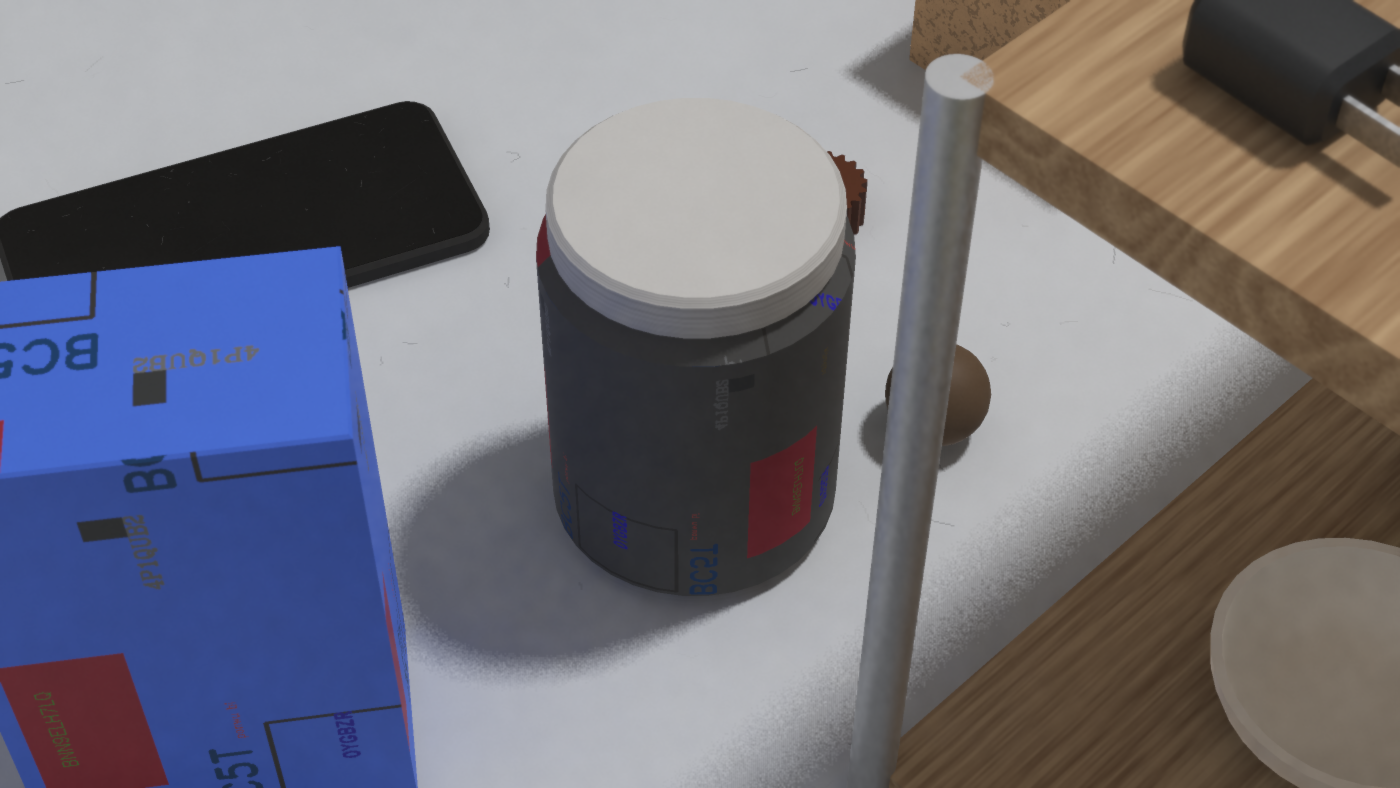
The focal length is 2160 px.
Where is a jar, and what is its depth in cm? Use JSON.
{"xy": [695, 342], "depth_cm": 55.1}
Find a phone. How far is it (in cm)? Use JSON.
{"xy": [269, 204], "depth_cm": 72.9}
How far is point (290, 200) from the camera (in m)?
0.731
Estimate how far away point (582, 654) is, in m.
0.621
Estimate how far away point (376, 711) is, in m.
0.552
